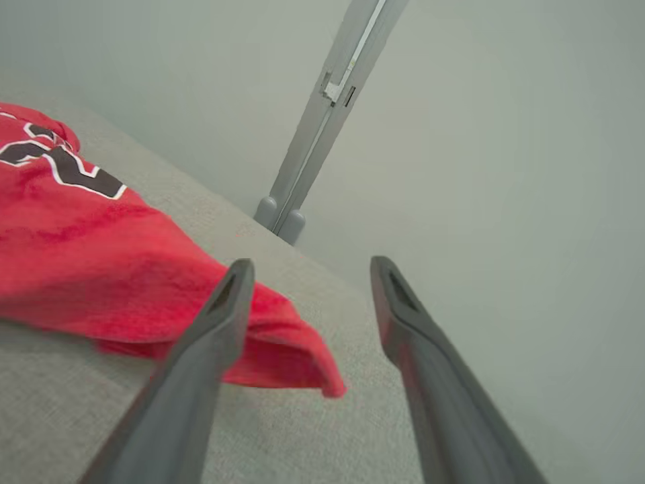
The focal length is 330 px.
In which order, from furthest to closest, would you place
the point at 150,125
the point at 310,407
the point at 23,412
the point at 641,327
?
the point at 150,125 → the point at 641,327 → the point at 310,407 → the point at 23,412

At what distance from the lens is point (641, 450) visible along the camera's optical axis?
614mm

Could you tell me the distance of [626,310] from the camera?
0.55m

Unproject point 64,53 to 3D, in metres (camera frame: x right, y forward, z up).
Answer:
(-0.595, 0.704, 0.436)

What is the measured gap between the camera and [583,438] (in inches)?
25.48

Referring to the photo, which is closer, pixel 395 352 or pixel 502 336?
pixel 395 352

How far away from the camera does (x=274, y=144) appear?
63.7 centimetres

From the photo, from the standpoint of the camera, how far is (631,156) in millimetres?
473

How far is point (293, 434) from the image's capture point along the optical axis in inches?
8.65

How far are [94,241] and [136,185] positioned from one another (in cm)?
18.7

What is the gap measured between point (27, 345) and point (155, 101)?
0.65 meters

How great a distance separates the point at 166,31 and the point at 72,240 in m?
0.62

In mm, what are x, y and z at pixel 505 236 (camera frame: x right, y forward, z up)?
(302, 568, 10)

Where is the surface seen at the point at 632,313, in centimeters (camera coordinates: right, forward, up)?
(49.3, 54.4, -11.4)

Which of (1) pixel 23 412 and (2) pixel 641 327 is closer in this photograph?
(1) pixel 23 412

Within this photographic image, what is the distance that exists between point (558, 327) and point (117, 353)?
0.67m

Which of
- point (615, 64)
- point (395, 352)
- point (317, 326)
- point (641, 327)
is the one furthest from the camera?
point (641, 327)

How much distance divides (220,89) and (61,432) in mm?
617

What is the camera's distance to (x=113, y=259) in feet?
0.56

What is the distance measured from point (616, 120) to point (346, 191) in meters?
0.40

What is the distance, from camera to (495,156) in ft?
1.74

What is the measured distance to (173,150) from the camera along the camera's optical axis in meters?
0.71

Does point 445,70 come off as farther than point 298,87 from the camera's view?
No
